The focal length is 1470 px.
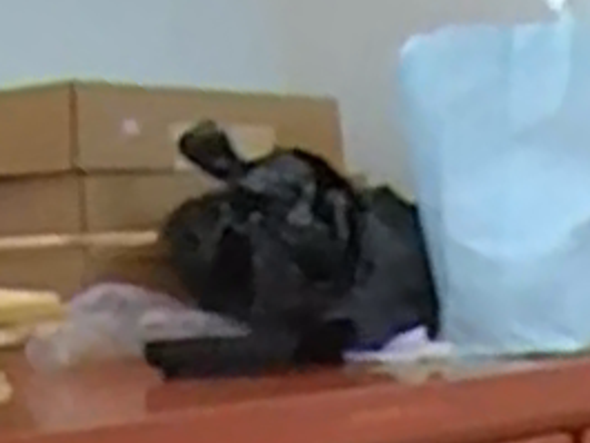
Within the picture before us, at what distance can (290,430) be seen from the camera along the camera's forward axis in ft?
2.944

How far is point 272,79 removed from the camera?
7.126 feet

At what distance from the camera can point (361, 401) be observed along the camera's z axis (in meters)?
0.942

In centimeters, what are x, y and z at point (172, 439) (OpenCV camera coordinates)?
(-7.0, 12.4, 83.5)

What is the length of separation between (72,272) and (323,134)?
1.282 feet

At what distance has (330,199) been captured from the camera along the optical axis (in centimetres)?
113.5

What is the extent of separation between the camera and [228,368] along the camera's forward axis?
3.608 ft

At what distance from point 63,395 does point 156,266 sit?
28.2cm

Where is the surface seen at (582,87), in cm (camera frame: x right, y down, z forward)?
(23.2, -10.8, 120.8)

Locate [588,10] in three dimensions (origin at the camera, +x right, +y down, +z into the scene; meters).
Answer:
(0.246, -0.177, 1.254)

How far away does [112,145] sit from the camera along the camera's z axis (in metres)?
1.428

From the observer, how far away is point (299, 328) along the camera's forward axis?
1.118 meters

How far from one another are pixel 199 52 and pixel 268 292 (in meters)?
0.959

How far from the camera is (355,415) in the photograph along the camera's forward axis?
0.937 m

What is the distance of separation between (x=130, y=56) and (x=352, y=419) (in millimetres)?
1099

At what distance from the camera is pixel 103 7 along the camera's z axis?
6.253 ft

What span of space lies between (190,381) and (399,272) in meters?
0.237
